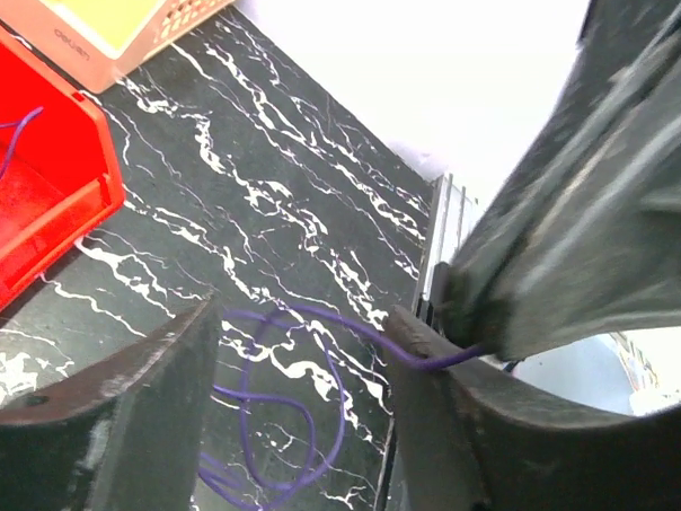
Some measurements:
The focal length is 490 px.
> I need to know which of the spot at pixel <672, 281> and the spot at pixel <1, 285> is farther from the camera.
spot at pixel <1, 285>
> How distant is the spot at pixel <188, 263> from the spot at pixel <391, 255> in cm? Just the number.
25.7
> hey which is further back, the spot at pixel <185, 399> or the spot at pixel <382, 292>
spot at pixel <382, 292>
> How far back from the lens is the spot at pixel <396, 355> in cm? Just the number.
12.9
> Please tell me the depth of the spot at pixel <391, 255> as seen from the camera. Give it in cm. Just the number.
56.1
